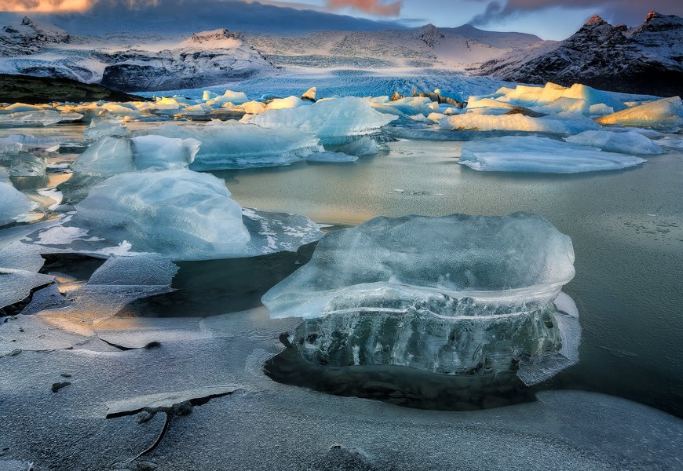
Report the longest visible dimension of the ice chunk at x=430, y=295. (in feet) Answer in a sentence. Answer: The object referred to as the ice chunk at x=430, y=295 is roughly 5 ft long.
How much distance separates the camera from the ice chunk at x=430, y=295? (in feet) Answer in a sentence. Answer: The ice chunk at x=430, y=295 has a depth from the camera of 9 ft.
